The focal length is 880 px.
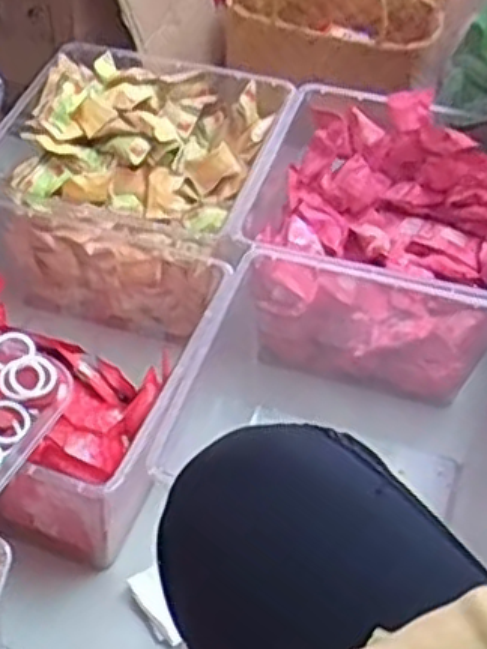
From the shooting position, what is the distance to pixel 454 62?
1.129m

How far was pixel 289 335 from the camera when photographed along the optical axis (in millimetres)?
1026

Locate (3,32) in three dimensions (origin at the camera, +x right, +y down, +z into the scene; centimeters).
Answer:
(-33.7, -40.1, 129.2)

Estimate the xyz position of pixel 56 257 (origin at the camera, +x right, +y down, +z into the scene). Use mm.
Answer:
(-218, -76, 1038)

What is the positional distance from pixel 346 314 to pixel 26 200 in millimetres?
370

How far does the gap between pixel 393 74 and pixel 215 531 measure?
36.15 inches

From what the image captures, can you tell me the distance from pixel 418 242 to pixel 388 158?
0.105 m

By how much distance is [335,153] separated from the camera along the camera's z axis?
109.8 cm

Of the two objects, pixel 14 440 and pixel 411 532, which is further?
pixel 14 440

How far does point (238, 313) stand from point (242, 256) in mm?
145

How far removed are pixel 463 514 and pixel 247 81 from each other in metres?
0.568

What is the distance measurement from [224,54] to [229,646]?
42.28 inches

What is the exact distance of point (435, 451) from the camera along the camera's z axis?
0.990 meters

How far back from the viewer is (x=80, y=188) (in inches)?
40.91

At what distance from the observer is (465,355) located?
104.7 centimetres

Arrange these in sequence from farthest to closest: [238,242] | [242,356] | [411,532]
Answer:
[242,356], [238,242], [411,532]

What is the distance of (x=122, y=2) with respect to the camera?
3.973 feet

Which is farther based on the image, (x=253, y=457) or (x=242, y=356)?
(x=242, y=356)

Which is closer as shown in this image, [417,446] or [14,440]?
[14,440]

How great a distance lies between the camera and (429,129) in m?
1.068

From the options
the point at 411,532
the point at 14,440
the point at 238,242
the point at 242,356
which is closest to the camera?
the point at 411,532

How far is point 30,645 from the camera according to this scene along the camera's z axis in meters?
0.788

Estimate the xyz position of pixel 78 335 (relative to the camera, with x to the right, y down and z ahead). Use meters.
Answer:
(-0.206, 0.015, 1.102)
